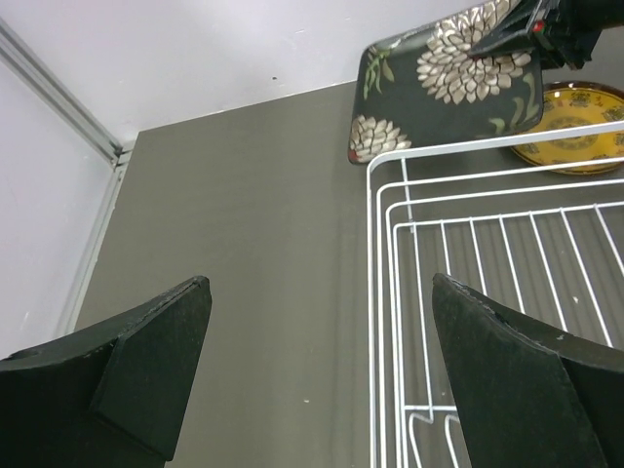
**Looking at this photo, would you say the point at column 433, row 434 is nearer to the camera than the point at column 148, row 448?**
no

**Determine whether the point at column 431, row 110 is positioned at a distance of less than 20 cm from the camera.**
no

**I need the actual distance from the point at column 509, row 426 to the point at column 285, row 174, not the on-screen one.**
48.3 cm

